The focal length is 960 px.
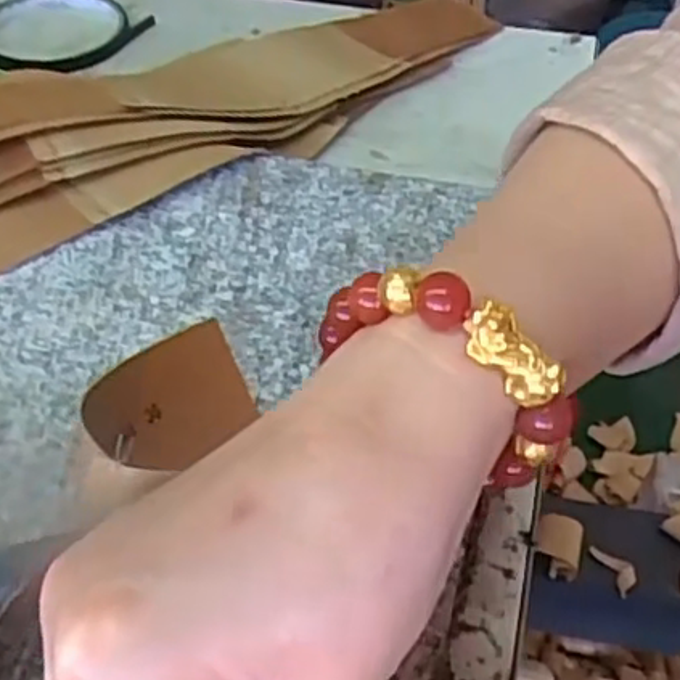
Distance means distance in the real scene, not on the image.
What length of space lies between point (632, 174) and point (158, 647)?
0.162 m

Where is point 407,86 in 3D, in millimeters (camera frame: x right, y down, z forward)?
(38, -140, 530)

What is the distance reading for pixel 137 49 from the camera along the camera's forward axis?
597 mm

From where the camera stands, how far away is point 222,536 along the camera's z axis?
0.177m

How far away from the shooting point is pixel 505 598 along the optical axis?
0.313 m

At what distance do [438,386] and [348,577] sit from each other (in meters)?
0.044

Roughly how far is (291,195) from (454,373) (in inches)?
9.72

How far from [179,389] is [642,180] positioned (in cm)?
16.1

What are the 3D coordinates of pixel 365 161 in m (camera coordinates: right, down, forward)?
(0.014, -0.091, 0.491)

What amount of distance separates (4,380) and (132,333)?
0.161 ft

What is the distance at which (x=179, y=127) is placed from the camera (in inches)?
17.83

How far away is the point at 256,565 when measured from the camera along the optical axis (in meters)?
0.174

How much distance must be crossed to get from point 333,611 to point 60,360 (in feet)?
0.713

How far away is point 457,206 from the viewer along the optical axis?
0.425m

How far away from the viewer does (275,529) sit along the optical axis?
17.7 centimetres

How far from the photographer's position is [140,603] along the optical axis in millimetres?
173

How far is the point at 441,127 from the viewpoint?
51.3 cm

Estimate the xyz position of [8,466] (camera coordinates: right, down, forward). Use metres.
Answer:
(-0.111, 0.043, 0.329)
